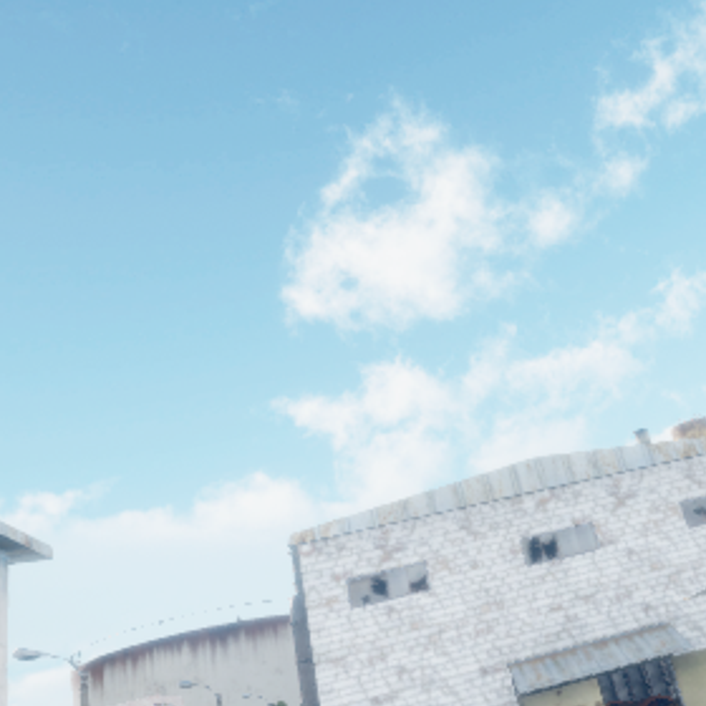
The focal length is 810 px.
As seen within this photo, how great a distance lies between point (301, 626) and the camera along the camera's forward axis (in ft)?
114

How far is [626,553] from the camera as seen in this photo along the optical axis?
28961mm

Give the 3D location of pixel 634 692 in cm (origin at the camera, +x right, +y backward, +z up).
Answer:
(1881, -5138, -2244)

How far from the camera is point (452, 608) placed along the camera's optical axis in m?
28.7

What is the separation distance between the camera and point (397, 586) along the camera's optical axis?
4241 centimetres

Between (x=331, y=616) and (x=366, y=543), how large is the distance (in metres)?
2.73

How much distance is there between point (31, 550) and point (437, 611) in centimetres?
1862

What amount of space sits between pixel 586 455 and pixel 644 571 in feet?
15.5

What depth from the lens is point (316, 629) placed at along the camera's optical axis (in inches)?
1137

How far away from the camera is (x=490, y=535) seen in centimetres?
2966

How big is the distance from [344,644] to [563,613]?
25.4 feet

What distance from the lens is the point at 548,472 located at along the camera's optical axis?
3014cm

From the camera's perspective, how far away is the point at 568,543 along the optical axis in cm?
4251

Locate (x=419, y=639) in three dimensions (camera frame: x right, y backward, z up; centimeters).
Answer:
(260, -2843, -1000)

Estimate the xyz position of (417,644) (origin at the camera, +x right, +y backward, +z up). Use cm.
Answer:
(251, -2835, -1014)

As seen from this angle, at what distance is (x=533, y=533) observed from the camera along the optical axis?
29.6 m
